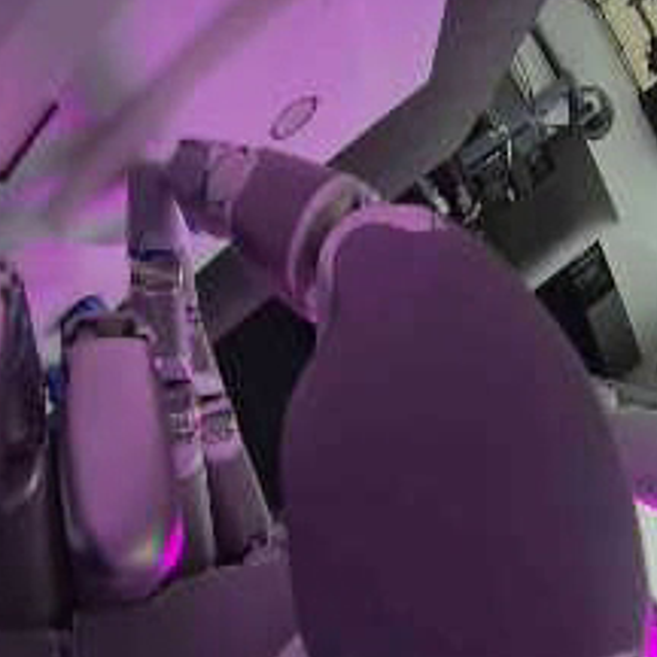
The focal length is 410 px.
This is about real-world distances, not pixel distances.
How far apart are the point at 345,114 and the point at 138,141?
0.381ft

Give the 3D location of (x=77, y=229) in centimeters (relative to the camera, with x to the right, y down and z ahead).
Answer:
(-8.4, -2.7, 11.9)

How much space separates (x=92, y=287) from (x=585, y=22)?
10.063ft

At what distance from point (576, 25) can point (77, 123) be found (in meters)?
3.052

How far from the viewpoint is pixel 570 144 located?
1.225 m

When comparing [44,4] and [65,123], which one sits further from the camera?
[65,123]

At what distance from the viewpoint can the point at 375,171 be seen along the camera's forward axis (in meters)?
0.361

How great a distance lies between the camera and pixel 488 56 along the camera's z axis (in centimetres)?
27.7

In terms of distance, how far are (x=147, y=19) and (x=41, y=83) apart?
0.032 meters

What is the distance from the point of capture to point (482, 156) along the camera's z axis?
1.244 m

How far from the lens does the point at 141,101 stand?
0.093 meters

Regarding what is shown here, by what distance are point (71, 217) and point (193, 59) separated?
0.191 feet

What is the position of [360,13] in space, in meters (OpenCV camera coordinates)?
(0.013, -0.086, 0.124)

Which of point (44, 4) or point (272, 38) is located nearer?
point (44, 4)

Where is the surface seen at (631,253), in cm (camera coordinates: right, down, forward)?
(209.5, -39.5, 239.7)

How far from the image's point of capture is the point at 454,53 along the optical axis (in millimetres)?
223

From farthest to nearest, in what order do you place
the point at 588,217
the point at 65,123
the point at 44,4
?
the point at 588,217
the point at 65,123
the point at 44,4

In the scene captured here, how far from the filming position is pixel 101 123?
0.294 ft

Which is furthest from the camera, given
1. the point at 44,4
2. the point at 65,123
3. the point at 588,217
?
the point at 588,217

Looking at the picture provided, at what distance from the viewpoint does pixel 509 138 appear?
48.72 inches

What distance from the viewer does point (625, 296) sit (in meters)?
2.473

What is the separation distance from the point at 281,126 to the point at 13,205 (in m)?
0.099
